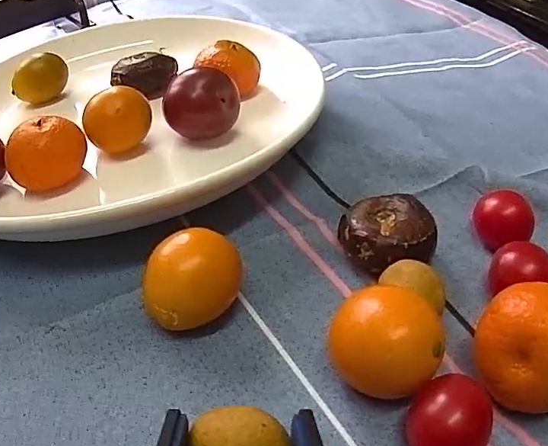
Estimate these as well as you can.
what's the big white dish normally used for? it's normally used for holding or serving food.
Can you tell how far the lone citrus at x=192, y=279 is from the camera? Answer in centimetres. 15.7 cm.
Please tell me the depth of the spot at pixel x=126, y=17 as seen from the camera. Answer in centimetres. 47.0 cm.
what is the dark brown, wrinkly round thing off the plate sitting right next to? it's next to a small yellowish-brown round fruit, on the cloth.
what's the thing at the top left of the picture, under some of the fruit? a white plate
